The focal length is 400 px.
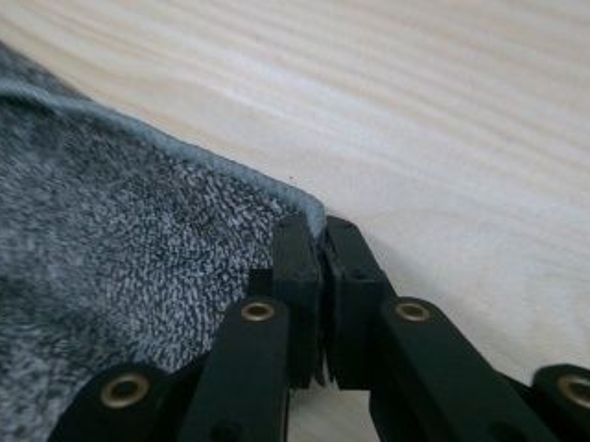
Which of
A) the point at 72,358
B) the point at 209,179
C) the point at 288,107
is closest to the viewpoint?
the point at 72,358

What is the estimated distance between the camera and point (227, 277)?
10.4cm

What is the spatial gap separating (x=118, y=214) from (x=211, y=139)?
0.139ft

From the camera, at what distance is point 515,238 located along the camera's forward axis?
123 mm

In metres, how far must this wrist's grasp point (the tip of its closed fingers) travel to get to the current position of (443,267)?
0.042

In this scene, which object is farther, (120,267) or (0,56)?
(0,56)

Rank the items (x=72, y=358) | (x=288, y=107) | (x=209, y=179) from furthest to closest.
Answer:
1. (x=288, y=107)
2. (x=209, y=179)
3. (x=72, y=358)

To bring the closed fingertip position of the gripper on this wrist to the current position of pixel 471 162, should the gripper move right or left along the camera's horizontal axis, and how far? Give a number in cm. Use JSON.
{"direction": "right", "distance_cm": 5.3}

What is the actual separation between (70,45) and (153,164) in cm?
8.4

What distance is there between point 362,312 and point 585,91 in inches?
4.77

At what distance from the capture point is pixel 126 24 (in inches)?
6.45

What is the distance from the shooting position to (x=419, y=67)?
5.75 inches

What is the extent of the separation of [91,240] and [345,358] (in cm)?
8.2

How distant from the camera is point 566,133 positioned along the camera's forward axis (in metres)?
0.133

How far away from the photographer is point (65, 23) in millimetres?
167

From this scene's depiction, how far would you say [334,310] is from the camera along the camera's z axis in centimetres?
7.8

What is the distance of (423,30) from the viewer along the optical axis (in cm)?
15.1

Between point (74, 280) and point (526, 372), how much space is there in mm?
127

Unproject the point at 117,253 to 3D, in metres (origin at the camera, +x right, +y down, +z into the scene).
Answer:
(-0.051, 0.009, 0.113)

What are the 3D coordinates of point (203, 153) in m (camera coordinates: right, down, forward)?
(-0.028, -0.021, 0.122)

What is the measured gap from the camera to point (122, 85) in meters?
0.153

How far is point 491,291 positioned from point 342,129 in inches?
2.74

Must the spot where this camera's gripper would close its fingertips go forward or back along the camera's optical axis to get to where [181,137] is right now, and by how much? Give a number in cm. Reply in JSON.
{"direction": "forward", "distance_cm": 2.4}

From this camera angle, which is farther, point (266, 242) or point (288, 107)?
point (288, 107)

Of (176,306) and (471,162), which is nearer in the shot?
(176,306)

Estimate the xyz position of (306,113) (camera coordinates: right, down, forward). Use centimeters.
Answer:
(0.4, -3.8, 14.3)

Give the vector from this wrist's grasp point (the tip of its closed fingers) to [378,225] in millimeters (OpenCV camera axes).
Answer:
(22, -5, 15)
